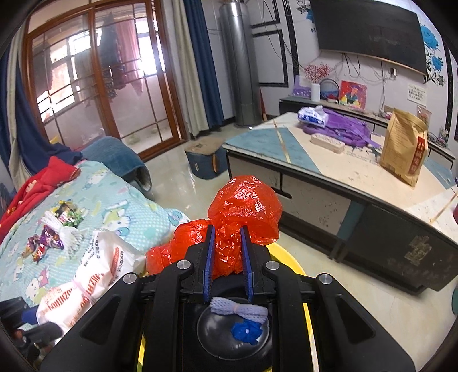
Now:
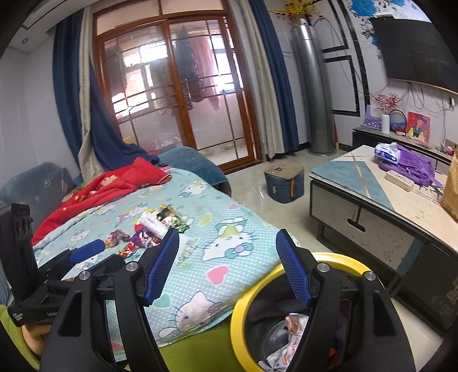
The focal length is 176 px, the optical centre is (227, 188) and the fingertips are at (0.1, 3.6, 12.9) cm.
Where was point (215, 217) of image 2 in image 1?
[103, 204]
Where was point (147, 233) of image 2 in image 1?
[49, 231]
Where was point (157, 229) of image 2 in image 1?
[54, 226]
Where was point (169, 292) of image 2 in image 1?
[61, 288]
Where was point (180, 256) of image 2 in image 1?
[69, 249]
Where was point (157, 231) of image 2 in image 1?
[55, 228]
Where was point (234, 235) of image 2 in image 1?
[114, 220]
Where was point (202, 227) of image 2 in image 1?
[93, 216]
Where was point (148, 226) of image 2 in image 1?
[48, 224]
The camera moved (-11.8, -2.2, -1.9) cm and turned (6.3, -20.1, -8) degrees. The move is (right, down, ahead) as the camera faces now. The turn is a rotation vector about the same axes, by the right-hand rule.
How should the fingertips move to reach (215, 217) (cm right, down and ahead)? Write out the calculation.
Match in image 1: (103, 204)
Lens distortion: too large to triangulate
Depth ≈ 38.5 cm
Right of the camera ≈ -2.8 cm
Down from the camera ≈ 6.5 cm
Offset = (right, down, depth) - fingertips = (-2.8, 6.5, 38.5) - (0.1, 3.6, 12.9) = (-2.9, 2.9, 25.6) cm
Between the fingers? no
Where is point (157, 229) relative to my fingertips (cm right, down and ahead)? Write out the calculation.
Match in image 1: (54, 226)
Lens distortion: too large to triangulate
Depth ≈ 32.8 cm
Right of the camera ≈ -14.2 cm
Down from the camera ≈ 8.3 cm
Offset = (right, down, depth) - fingertips = (-14.2, 8.3, 32.8) - (0.1, 3.6, 12.9) = (-14.3, 4.7, 19.9) cm
Between the fingers? no
